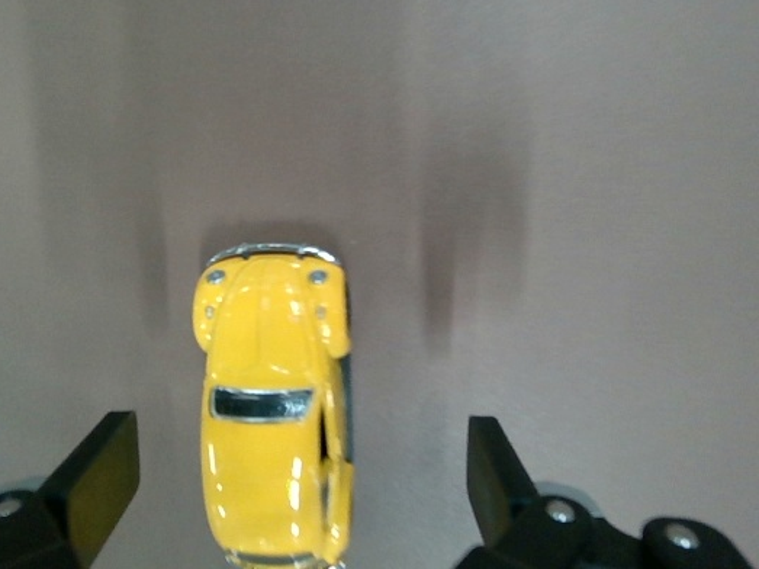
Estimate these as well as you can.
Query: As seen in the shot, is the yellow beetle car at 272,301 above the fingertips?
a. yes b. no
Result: a
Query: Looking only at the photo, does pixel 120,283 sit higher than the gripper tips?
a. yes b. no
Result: a
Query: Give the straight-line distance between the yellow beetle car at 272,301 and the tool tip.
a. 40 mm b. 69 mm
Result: a
